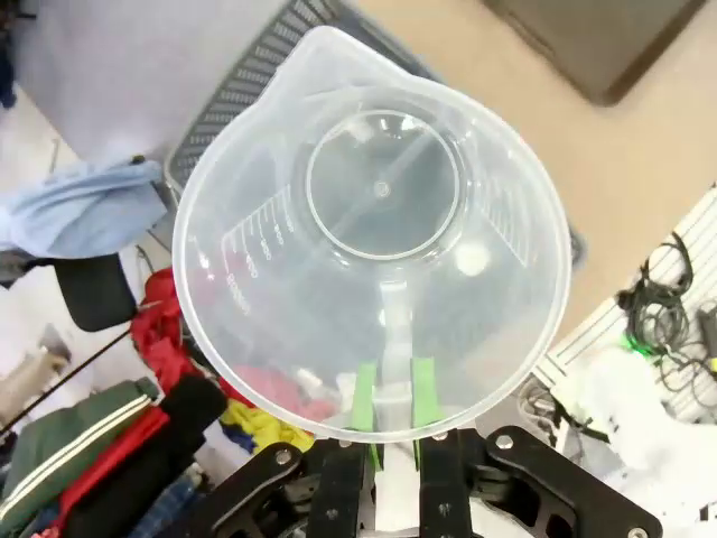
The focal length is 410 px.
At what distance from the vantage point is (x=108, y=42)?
1433 mm

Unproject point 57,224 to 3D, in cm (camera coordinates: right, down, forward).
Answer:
(-96.4, -16.2, 103.2)

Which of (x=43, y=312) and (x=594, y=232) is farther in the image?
(x=43, y=312)

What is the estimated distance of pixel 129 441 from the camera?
1028mm

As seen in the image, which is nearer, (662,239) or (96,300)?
(662,239)

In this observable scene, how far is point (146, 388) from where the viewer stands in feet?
3.62

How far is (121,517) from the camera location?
859 mm

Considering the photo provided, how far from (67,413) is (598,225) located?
137.6 centimetres

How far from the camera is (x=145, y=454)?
1062mm

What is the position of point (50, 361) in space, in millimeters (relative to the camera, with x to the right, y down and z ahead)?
(-2166, 599, 2208)

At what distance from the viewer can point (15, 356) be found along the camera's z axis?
239.6cm

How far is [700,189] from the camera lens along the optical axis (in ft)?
1.51

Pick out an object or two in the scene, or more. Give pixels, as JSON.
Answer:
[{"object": "clear measuring beaker", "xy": [374, 241]}]

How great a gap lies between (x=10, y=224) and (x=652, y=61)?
1586 mm

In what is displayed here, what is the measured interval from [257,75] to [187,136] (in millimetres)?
114

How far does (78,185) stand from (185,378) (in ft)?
2.80

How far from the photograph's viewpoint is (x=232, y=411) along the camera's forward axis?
1628 mm
